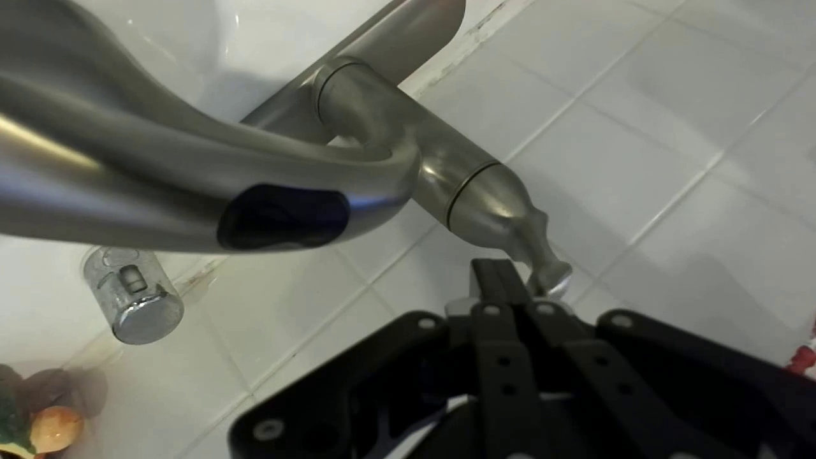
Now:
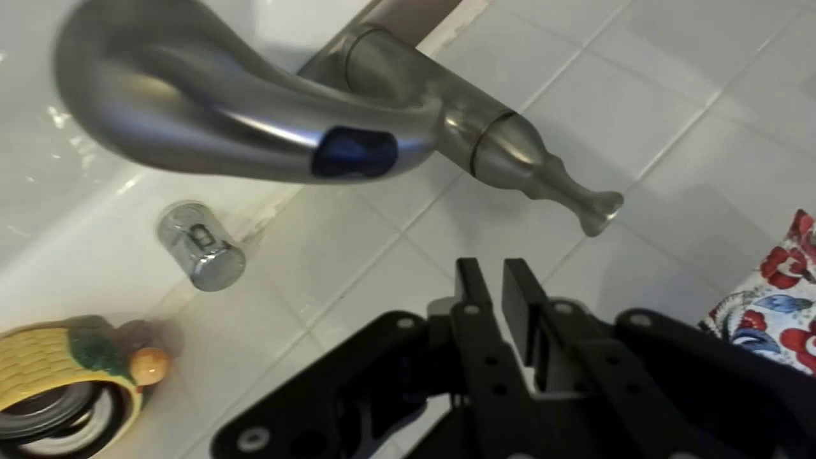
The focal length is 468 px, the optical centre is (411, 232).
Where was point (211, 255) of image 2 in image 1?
[142, 303]
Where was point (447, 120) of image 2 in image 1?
[424, 167]
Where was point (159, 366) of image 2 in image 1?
[66, 430]
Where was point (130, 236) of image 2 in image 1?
[48, 275]
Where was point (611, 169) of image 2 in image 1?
[602, 231]
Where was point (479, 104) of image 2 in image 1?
[461, 151]
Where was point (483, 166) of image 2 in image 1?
[459, 219]
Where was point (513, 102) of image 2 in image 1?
[498, 151]
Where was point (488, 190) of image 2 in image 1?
[467, 244]
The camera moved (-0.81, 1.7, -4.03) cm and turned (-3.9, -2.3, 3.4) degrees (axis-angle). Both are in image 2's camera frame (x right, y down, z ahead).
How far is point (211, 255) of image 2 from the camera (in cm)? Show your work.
In image 1: (142, 303)
Lens distortion: small
With the camera's turn undone = (142, 303) rotated by (3.9, 2.3, -3.4) degrees = (172, 284)
Parallax in x = 172 − 211 = -39 px
Pixels from centre = 172 − 411 = -239 px
Depth = (focal length × move right − pixels from centre × move ahead) / parallax = (468 × (-0.81) − (-239) × (-4.03)) / (-39) = (-379.08 − 963.17) / (-39) = -1342.25 / (-39) = 34.4 cm
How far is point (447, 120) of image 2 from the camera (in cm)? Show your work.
In image 1: (424, 167)
Lens distortion: small
With the camera's turn undone = (424, 167) rotated by (3.9, 2.3, -3.4) degrees = (438, 133)
Parallax in y = 133 − 120 = 13 px
Pixels from centre = 133 − 232 = -99 px
Depth = (focal length × move down − pixels from centre × move ahead) / parallax = (468 × 1.7 − (-99) × (-4.03)) / 13 = (795.6 − 398.97) / 13 = 396.63 / 13 = 30.5 cm
